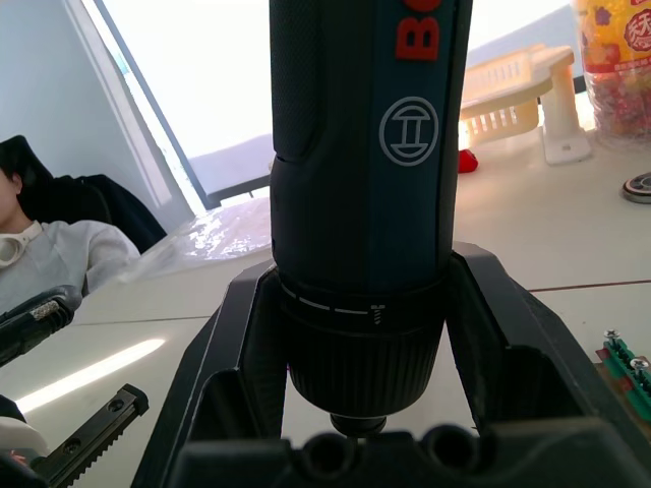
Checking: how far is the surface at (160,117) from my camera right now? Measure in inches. 42.6 inches
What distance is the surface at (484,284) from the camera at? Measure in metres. 0.071 metres
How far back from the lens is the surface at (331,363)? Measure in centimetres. 8.3 centimetres
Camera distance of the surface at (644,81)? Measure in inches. 13.8 inches
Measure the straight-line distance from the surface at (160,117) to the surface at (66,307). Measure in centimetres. 106.4 centimetres
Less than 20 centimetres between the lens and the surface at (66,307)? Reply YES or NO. YES
